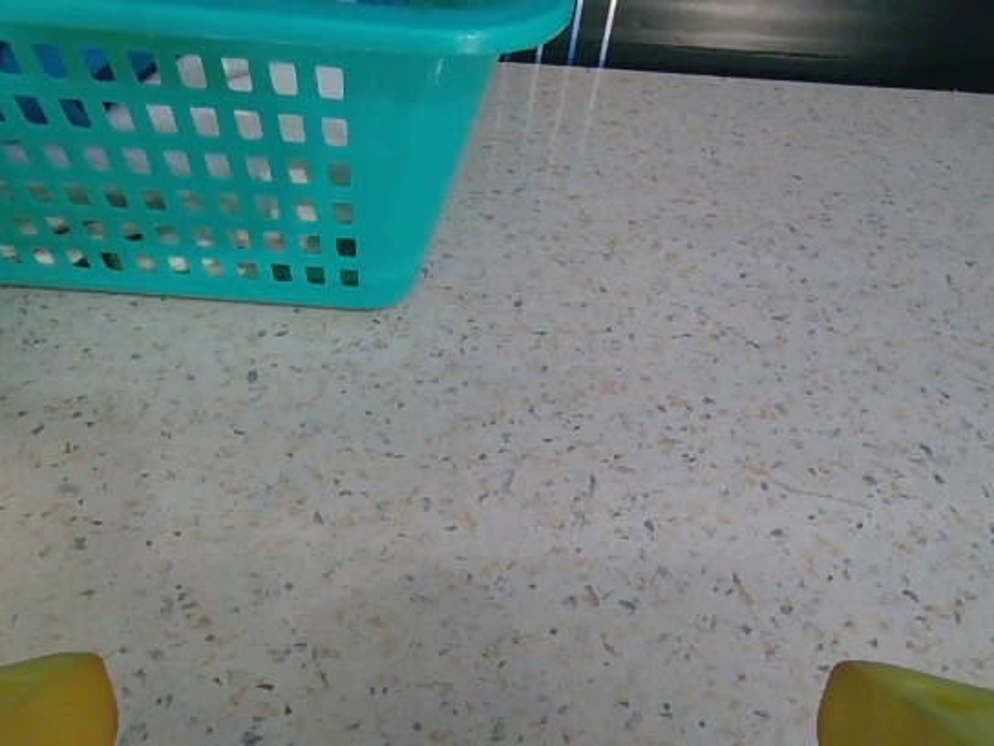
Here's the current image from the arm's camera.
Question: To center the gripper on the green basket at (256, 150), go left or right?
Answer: Left.

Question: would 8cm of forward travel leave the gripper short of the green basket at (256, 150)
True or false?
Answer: True.

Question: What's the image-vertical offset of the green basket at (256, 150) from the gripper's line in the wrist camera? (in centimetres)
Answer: Up: 5.6cm.

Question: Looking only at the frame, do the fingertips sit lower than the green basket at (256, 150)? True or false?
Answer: True.

